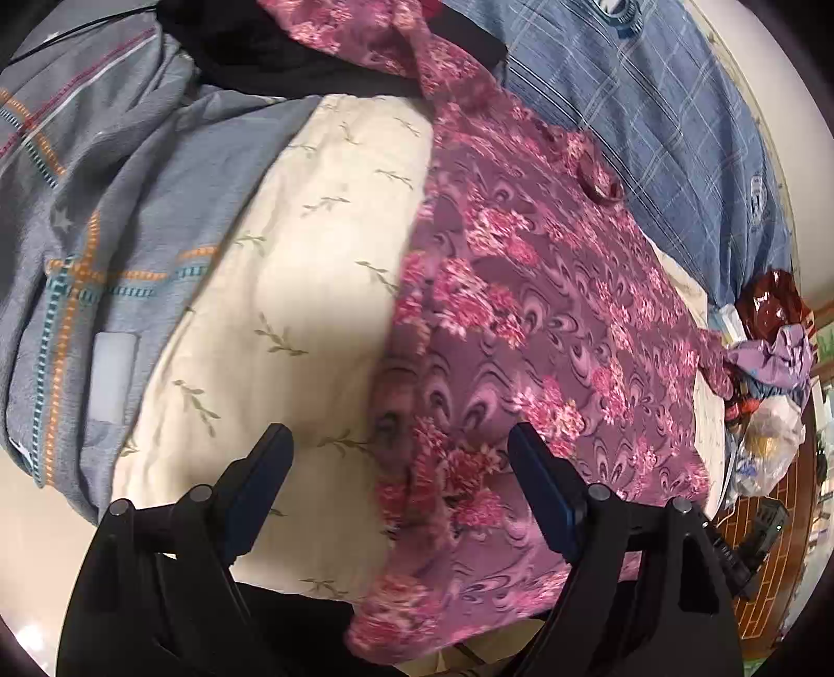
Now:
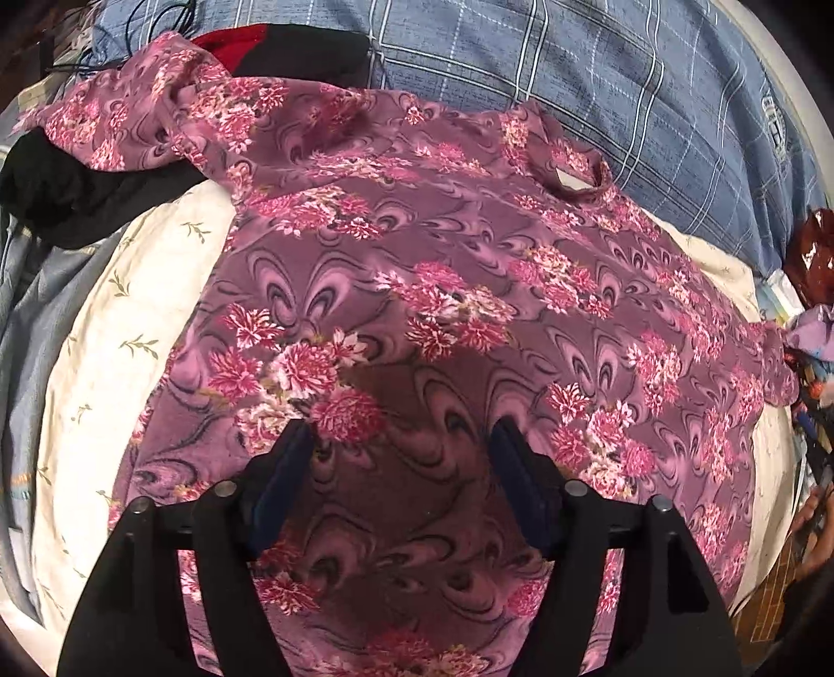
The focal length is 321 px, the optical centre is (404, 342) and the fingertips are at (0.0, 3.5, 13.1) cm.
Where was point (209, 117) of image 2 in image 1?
[433, 60]
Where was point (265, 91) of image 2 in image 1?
[467, 64]
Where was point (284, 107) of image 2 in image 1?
[468, 77]
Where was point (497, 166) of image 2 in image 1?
[556, 164]
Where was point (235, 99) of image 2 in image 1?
[451, 58]
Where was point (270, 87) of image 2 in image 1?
[471, 63]
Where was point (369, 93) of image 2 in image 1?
[496, 87]
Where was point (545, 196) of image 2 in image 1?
[582, 194]
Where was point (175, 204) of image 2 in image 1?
[370, 101]
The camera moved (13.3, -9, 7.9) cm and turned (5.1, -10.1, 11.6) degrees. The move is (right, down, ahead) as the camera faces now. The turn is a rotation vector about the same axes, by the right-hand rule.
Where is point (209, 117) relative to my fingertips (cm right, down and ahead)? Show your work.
Same point in image 1: (433, 60)
Lens distortion: too large to triangulate
Estimated depth ≈ 14.6 cm
Right of the camera ≈ -13.3 cm
Down from the camera ≈ -15.3 cm
Offset = (right, down, depth) − fingertips = (-13.3, -15.3, 14.6) − (0.0, 3.5, 13.1) = (-13.3, -18.8, 1.5) cm
Between the fingers? no
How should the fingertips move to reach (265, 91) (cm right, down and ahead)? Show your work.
Same point in image 1: (467, 64)
Lens distortion: too large to triangulate
Estimated depth ≈ 14.9 cm
Right of the camera ≈ -9.3 cm
Down from the camera ≈ -16.8 cm
Offset = (right, down, depth) − fingertips = (-9.3, -16.8, 14.9) − (0.0, 3.5, 13.1) = (-9.3, -20.3, 1.8) cm
Between the fingers? no
